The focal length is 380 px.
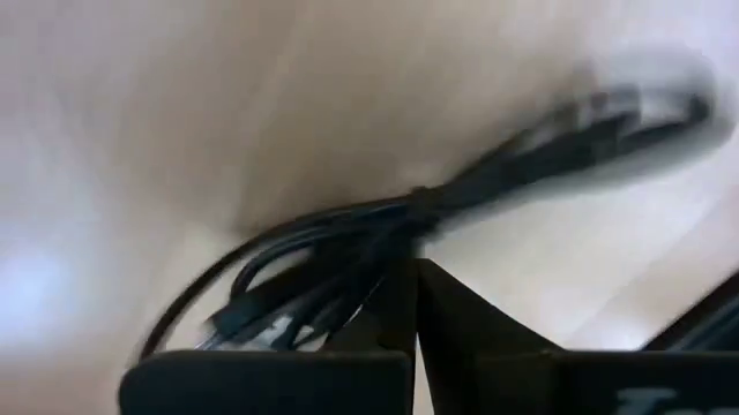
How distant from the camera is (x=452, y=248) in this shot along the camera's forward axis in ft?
0.375

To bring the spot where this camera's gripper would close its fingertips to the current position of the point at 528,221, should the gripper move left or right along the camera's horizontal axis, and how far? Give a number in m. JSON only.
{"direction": "right", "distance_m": 0.038}

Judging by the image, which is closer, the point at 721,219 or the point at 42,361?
the point at 42,361

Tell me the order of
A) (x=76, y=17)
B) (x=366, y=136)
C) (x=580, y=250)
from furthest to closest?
1. (x=580, y=250)
2. (x=366, y=136)
3. (x=76, y=17)

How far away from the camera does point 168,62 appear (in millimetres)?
72

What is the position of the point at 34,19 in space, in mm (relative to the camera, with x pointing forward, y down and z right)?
(64, -33, -59)

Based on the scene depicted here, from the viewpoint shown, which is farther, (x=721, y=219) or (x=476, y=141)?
(x=721, y=219)

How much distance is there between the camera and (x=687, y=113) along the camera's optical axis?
4.13 inches

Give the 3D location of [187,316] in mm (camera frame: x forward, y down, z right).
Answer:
(107, 30, -53)

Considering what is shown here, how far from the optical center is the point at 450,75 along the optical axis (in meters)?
0.086

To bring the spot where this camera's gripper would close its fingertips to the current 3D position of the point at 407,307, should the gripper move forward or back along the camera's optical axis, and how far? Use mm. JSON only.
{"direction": "back", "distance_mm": 35}

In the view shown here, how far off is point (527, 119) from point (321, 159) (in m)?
0.053

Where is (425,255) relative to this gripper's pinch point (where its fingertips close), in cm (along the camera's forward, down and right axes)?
(0.4, -0.6, 0.6)

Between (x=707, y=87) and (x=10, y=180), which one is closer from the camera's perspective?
(x=10, y=180)

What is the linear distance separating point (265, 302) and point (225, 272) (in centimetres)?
1.4

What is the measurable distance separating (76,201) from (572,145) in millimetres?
124

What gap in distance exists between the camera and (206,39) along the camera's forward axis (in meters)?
0.071

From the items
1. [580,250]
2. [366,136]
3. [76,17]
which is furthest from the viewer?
[580,250]

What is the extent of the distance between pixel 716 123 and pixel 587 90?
0.161 feet

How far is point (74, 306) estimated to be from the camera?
3.84 inches

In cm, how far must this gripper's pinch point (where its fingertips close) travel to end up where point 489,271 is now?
3.1

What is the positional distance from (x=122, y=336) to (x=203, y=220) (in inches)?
1.85

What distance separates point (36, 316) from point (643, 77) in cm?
17.0

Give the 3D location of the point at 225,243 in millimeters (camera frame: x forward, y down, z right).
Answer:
(97, 8, -38)

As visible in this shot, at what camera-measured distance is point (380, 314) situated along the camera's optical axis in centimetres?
7.0

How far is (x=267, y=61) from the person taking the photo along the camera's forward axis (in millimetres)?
76

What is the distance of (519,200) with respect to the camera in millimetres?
110
